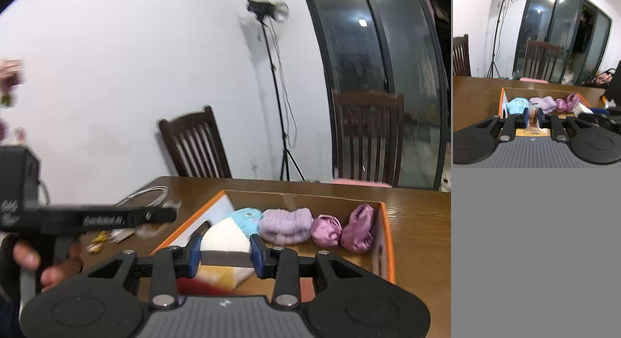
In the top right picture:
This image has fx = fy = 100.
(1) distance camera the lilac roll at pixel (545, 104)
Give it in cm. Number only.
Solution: 34.6
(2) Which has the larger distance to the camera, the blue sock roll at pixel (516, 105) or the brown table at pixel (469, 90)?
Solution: brown table
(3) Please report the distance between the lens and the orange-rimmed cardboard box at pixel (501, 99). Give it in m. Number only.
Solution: 0.265
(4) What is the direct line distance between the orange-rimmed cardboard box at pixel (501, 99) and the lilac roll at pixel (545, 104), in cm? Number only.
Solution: 16.1
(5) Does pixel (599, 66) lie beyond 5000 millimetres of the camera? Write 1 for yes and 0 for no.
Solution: 0
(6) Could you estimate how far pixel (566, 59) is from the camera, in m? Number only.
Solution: 2.094
